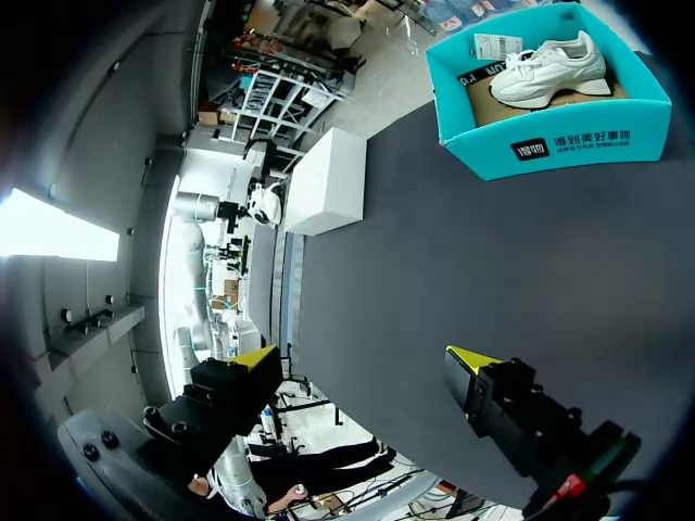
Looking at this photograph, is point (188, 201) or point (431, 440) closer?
point (431, 440)

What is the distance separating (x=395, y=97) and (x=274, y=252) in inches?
74.25

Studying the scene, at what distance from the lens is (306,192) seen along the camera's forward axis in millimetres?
748

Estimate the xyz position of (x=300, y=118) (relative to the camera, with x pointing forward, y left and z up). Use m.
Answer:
(3.748, 1.273, 2.980)

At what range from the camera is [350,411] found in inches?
26.72

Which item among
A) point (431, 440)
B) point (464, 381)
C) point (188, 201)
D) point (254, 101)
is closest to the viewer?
point (464, 381)

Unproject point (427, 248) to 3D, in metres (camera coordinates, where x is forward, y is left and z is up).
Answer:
(0.498, -0.143, 0.043)

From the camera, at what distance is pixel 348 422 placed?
208.6 cm

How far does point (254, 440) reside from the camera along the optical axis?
3.561m

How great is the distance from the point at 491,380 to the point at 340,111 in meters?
3.572

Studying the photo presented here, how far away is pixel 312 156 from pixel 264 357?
2.685 ft

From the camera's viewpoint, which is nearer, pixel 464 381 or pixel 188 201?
pixel 464 381

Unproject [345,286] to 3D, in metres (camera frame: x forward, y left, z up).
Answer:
(0.756, 0.059, -0.062)

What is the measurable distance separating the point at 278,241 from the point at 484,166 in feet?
4.764

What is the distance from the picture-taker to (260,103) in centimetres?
274.3

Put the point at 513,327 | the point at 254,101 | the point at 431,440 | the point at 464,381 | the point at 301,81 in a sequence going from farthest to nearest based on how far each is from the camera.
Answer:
the point at 254,101 → the point at 301,81 → the point at 431,440 → the point at 513,327 → the point at 464,381

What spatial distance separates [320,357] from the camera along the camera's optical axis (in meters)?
0.872

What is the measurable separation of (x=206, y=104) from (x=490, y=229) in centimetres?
514.3

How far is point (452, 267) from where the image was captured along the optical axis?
17.36 inches

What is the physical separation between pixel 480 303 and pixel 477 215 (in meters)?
0.170

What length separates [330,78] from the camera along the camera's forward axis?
7.917ft

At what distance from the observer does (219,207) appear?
69.3 centimetres
